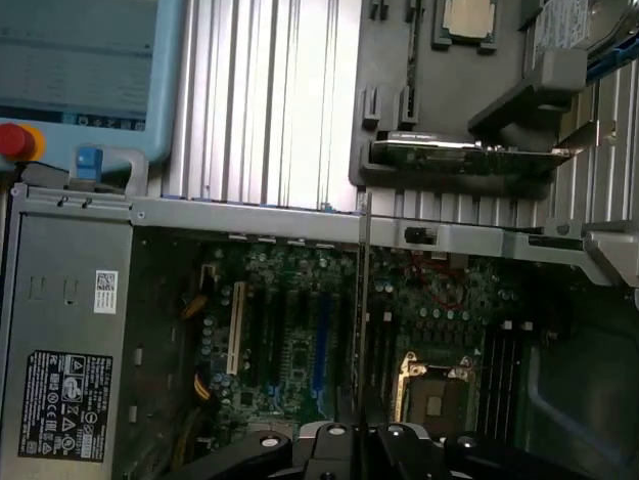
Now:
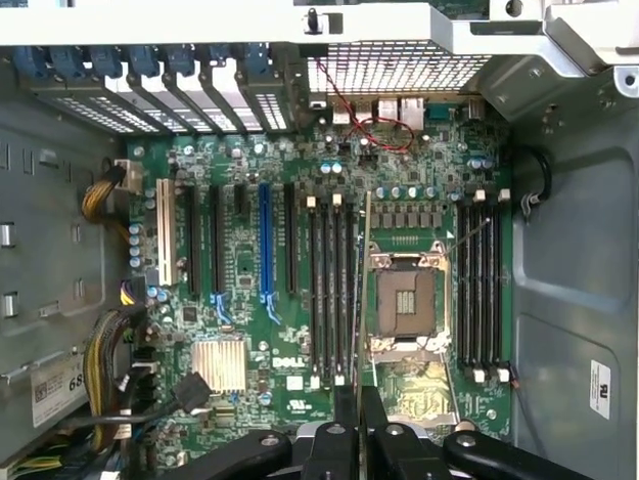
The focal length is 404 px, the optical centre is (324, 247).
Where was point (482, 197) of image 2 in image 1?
[509, 327]
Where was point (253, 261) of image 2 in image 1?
[307, 358]
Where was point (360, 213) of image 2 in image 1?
[403, 326]
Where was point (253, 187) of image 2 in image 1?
[314, 295]
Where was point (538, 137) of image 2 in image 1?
[562, 286]
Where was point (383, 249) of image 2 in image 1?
[420, 359]
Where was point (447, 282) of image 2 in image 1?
[471, 393]
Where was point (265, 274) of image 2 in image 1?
[318, 371]
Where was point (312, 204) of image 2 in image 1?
[367, 319]
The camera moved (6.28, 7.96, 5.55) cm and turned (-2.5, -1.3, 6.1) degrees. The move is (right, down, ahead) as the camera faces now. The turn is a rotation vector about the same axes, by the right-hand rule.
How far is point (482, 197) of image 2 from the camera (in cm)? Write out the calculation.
Match in image 1: (509, 327)
Lens distortion: small
With the camera's turn undone = (509, 327) rotated by (2.5, 1.3, -6.1) degrees = (526, 289)
Parallax in y = 289 - 197 = 92 px
Pixels from centre = 289 - 247 = 42 px
Depth = (focal length * move down - pixels from centre * move ahead) / parallax = (404 * 7.96 - 42 * 5.55) / 92 = (3215.84 - 233.1) / 92 = 2982.74 / 92 = 32.4 cm
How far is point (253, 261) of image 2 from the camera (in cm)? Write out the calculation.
Match in image 1: (307, 358)
Lens distortion: small
With the camera's turn undone = (307, 358) rotated by (2.5, 1.3, -6.1) degrees = (327, 340)
Parallax in y = 340 - 261 = 79 px
Pixels from centre = 340 - 247 = 93 px
Depth = (focal length * move down - pixels from centre * move ahead) / parallax = (404 * 7.96 - 93 * 5.55) / 79 = (3215.84 - 516.15) / 79 = 2699.69 / 79 = 34.2 cm
